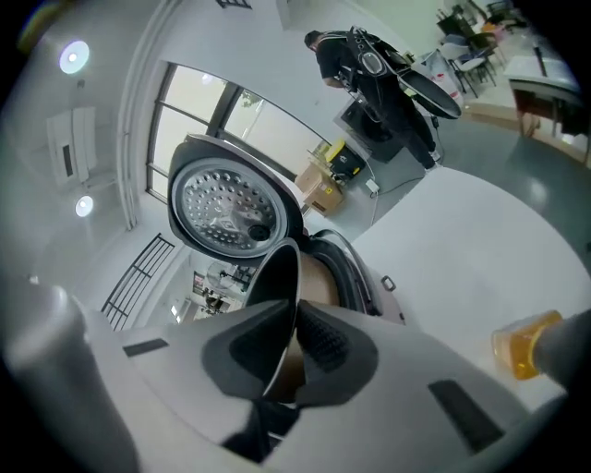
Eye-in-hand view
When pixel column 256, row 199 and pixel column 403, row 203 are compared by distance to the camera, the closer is pixel column 256, row 199.
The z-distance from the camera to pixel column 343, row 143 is 1.8 m.
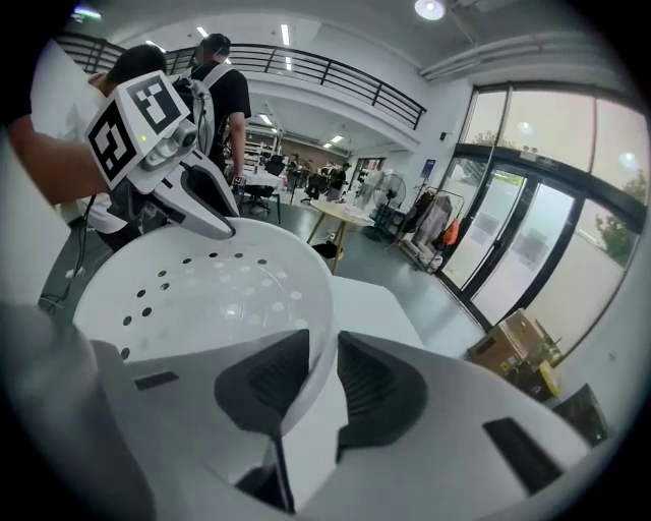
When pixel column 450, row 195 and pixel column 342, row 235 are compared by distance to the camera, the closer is pixel column 342, row 235.
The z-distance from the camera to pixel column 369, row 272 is 2.1 m.
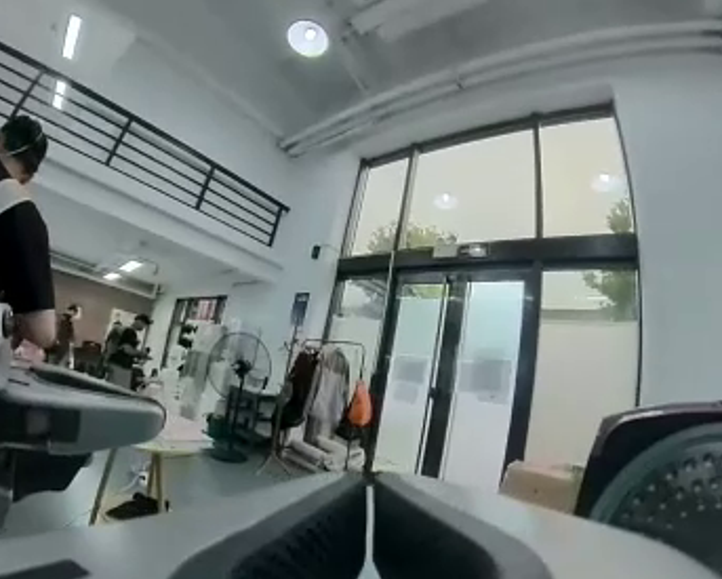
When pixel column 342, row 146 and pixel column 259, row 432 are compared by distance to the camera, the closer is pixel column 259, row 432.
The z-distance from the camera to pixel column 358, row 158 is 4.9 m.
